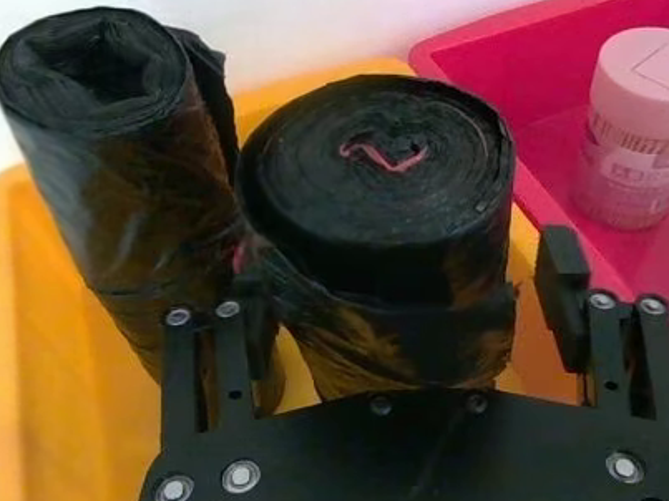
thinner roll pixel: [112, 126]
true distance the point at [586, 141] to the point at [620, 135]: 24 mm
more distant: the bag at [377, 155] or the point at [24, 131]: the point at [24, 131]
